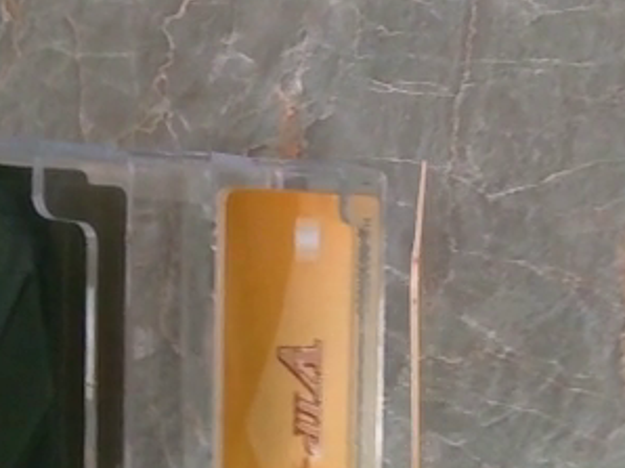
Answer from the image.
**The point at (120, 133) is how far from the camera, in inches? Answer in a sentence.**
The distance between the lens and the point at (120, 133) is 9.2 in.

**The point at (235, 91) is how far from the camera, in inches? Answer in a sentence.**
The distance between the lens and the point at (235, 91) is 8.9 in.

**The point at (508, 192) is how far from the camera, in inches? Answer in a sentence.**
The distance between the lens and the point at (508, 192) is 8.4 in.

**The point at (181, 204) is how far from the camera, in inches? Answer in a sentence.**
The distance between the lens and the point at (181, 204) is 9.0 in.

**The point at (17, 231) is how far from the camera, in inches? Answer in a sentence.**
The distance between the lens and the point at (17, 231) is 6.5 in.

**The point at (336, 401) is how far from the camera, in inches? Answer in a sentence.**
The distance between the lens and the point at (336, 401) is 7.9 in.

